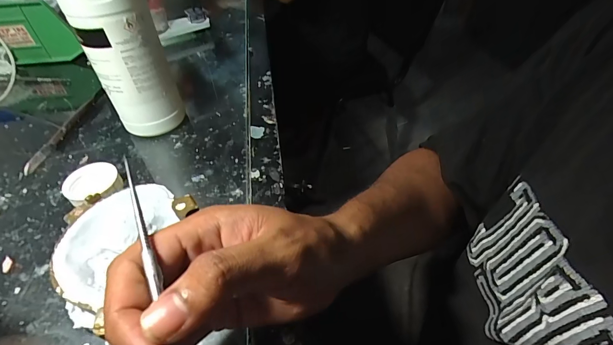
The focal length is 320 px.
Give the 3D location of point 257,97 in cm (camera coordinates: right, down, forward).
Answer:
(-6.3, -9.6, 42.0)

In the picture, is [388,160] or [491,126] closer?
[491,126]

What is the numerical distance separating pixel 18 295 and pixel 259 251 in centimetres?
22.3

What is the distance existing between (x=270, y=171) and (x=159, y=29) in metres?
0.376

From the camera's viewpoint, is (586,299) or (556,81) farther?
(556,81)

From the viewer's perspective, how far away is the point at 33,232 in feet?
0.911

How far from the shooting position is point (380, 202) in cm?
24.4

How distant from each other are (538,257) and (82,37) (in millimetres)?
396

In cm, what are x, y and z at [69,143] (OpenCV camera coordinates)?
(-26.4, -3.2, 36.2)

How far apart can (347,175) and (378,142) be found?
218mm

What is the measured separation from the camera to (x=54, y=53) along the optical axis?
0.504 m

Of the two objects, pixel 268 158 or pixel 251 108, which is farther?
pixel 251 108

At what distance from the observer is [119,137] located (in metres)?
0.366

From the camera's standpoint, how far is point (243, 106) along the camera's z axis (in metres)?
0.404

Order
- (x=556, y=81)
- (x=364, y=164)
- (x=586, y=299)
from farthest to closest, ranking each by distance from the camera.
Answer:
(x=364, y=164), (x=556, y=81), (x=586, y=299)

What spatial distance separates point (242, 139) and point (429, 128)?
1492 mm

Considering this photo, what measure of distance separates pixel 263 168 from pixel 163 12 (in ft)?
1.220

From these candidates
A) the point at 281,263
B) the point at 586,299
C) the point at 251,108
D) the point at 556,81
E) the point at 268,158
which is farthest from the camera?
the point at 251,108

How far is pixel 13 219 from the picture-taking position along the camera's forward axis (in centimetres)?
28.8

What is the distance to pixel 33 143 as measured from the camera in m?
0.364

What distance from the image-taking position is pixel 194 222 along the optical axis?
160mm

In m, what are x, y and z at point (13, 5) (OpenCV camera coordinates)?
(-0.402, -0.230, 0.446)

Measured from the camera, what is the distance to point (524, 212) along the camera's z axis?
0.224 m
